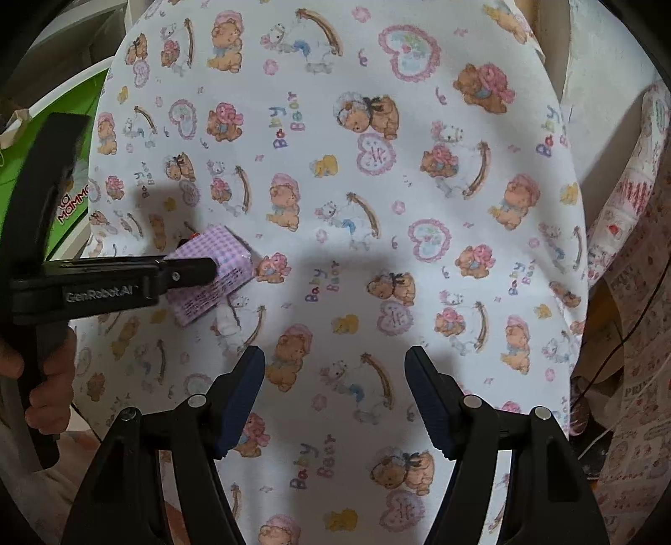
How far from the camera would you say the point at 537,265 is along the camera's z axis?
16.4 centimetres

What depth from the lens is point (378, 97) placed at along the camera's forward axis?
0.118 meters

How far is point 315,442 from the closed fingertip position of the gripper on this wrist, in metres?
0.059

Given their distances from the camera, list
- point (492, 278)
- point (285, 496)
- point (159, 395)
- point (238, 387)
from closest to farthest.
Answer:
point (238, 387), point (285, 496), point (159, 395), point (492, 278)

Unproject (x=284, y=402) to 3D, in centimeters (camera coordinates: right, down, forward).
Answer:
(-3.2, 7.5, 14.7)

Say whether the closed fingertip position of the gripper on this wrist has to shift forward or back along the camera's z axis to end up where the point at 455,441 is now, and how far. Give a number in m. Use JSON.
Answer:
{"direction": "back", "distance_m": 0.068}

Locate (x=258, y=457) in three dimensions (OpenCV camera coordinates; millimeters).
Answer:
(-46, 106, 124)

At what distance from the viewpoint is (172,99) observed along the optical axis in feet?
0.433

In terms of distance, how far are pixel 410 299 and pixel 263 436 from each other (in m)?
0.139

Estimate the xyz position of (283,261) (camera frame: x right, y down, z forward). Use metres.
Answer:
(-0.044, -0.017, 0.213)

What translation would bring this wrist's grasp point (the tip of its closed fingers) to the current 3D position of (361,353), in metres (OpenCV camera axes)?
(0.016, 0.010, 0.035)

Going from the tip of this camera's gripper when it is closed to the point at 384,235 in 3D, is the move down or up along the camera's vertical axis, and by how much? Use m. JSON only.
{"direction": "up", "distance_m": 0.071}

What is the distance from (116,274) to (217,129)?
126 millimetres

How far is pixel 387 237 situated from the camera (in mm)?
187

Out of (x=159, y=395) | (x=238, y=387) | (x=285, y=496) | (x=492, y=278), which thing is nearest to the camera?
(x=238, y=387)

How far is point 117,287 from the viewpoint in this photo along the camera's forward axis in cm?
8.4

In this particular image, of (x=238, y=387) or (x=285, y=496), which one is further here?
(x=285, y=496)

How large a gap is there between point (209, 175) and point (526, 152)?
0.225 meters

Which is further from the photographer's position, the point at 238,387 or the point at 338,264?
the point at 338,264

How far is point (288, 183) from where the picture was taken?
173 mm

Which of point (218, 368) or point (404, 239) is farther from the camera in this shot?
point (404, 239)

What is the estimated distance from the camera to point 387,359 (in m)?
0.160

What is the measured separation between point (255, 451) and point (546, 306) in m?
0.248

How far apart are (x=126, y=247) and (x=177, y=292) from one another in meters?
0.192

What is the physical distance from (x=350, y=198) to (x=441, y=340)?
117 mm

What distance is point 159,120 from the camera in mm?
146

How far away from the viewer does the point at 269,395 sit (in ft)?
0.492
